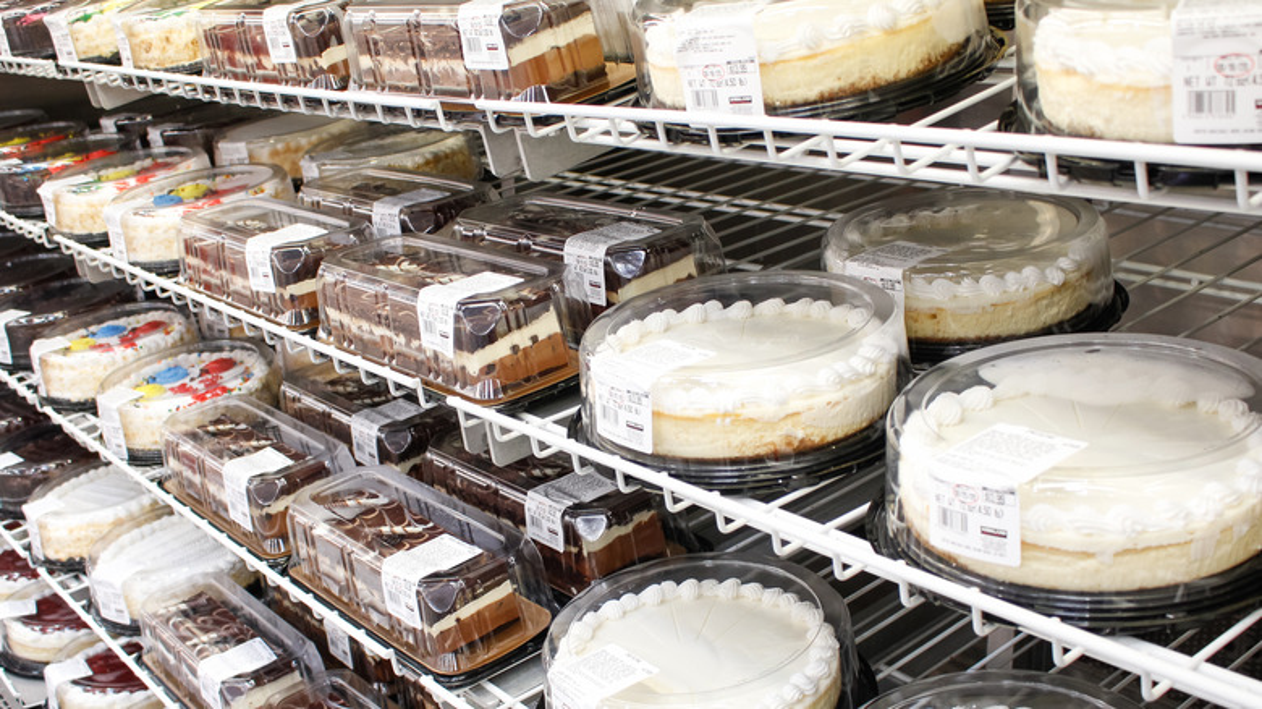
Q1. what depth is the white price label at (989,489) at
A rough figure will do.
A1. 117 centimeters.

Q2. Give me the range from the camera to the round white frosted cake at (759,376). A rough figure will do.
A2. 135 centimeters.

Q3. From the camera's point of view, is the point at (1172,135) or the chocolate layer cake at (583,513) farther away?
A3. The chocolate layer cake at (583,513).

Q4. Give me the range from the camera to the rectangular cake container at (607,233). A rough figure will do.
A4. 173 centimeters.

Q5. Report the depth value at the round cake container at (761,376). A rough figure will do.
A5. 135 centimeters.

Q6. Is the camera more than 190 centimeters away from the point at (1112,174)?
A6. No.

